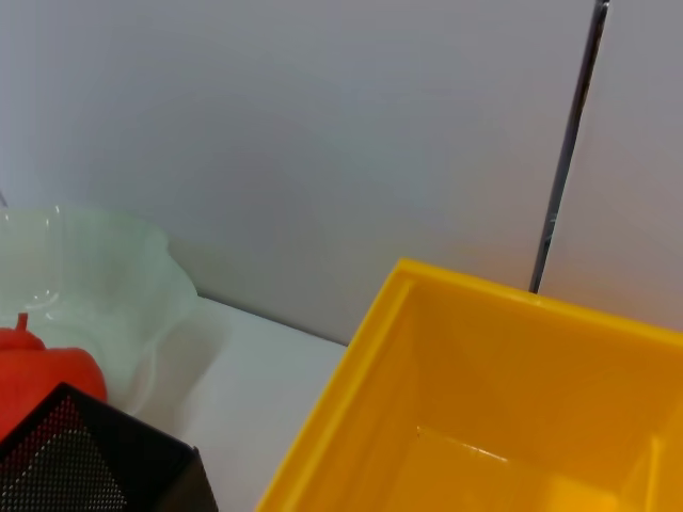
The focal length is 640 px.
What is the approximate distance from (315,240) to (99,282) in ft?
0.534

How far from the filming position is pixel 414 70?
27.2cm

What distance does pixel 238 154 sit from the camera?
35.3 centimetres

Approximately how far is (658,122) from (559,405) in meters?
0.141

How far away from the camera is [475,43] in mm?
253

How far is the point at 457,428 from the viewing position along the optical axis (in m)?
0.358

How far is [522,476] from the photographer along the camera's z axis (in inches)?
13.60

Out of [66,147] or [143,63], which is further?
[66,147]

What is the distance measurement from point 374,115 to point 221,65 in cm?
8.2

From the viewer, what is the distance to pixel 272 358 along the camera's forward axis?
41.1cm

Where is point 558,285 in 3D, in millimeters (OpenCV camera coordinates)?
(101, 13, 312)

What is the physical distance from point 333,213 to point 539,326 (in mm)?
124

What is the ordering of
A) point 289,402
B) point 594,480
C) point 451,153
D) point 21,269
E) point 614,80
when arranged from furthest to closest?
point 21,269 > point 289,402 > point 594,480 > point 451,153 > point 614,80

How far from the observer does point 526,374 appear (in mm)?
310

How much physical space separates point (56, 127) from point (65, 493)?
231 mm

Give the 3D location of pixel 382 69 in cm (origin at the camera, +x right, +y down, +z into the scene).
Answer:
(1.5, -8.1, 27.9)

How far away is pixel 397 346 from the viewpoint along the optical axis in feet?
0.970

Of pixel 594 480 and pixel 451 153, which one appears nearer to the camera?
pixel 451 153

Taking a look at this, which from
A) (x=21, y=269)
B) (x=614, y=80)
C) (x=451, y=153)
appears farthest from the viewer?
(x=21, y=269)

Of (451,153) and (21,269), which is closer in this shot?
(451,153)

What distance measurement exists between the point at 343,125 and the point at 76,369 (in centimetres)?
18.8

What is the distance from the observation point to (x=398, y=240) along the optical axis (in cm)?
34.2

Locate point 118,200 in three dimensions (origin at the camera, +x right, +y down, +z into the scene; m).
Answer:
(-0.151, -0.038, 0.428)
